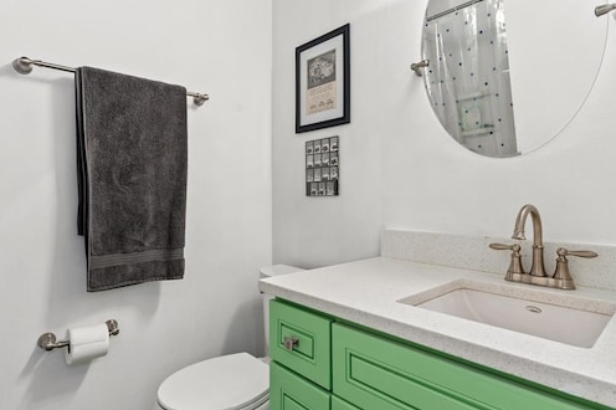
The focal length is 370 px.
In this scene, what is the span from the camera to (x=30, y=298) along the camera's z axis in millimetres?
1256

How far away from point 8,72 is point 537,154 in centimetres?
167

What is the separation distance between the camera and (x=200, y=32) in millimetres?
1650

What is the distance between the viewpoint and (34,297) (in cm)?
126

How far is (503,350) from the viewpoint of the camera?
22.2 inches

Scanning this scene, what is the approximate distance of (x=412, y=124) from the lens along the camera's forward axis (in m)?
1.31

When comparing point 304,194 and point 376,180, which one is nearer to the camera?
point 376,180

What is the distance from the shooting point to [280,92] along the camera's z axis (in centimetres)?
188

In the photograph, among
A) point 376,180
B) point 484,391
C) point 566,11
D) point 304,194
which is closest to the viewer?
point 484,391

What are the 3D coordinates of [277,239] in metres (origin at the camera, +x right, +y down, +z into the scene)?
(-0.16, 0.17, 1.90)

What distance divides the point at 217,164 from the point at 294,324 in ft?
3.28

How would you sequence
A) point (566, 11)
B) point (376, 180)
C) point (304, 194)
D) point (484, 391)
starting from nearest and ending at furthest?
1. point (484, 391)
2. point (566, 11)
3. point (376, 180)
4. point (304, 194)

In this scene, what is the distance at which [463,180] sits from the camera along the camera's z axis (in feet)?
3.84

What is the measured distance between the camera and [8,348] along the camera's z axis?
3.99 feet

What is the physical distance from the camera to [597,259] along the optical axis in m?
0.91

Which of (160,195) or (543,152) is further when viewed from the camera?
(160,195)

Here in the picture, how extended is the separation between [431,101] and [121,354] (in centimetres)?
150

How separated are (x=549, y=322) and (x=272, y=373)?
2.35ft

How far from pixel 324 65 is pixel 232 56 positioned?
0.47 metres

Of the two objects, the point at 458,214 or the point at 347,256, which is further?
the point at 347,256

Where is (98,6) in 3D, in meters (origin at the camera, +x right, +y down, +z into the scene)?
(-0.79, -0.75, 1.38)

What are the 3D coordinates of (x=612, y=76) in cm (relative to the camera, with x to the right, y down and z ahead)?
(76, -32, 90)

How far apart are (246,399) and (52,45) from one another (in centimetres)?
138
